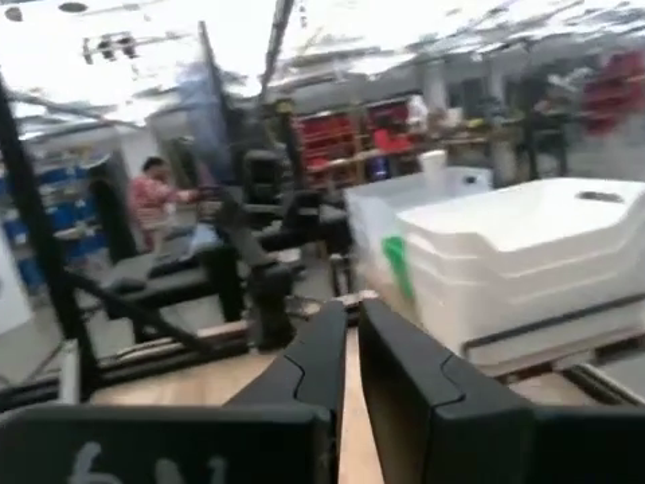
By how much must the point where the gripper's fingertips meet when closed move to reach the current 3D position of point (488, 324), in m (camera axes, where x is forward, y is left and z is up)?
(0.253, -0.129, -0.049)

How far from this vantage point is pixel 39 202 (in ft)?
2.30

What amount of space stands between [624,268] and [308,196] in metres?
0.41

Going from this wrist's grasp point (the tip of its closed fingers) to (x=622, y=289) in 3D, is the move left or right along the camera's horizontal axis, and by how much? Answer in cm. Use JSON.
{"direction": "right", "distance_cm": 24.8}

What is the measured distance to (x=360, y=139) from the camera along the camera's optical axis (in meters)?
4.17

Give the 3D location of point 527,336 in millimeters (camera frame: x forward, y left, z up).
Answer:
(368, -171, -79)

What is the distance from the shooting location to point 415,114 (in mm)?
4189

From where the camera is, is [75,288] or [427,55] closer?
[75,288]

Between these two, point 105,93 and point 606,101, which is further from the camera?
point 606,101

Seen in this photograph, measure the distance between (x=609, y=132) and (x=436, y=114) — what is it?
1.73 m

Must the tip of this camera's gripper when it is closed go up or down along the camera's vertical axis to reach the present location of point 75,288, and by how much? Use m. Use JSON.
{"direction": "down", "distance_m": 0.059}

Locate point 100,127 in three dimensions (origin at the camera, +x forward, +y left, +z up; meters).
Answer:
(3.429, 1.781, 0.919)

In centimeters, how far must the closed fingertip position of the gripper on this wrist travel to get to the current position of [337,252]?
59.3

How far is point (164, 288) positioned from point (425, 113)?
12.040ft

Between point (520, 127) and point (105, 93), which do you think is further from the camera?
point (520, 127)

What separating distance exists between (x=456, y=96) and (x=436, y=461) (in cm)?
455.0

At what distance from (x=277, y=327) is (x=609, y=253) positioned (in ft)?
1.85

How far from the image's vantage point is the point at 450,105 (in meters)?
4.20

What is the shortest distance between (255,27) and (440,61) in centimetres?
189.2

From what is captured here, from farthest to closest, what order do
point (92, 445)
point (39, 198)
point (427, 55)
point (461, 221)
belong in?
point (427, 55) > point (39, 198) > point (461, 221) > point (92, 445)

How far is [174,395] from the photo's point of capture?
2.452ft

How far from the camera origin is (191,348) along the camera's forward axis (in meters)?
0.84

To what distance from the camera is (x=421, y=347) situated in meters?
0.08

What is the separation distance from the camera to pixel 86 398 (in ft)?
2.50

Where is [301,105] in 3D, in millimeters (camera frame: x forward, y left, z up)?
(4120, 199, 1285)

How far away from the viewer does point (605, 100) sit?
4.27 meters

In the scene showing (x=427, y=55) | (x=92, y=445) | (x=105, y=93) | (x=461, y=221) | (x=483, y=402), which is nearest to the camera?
(x=92, y=445)
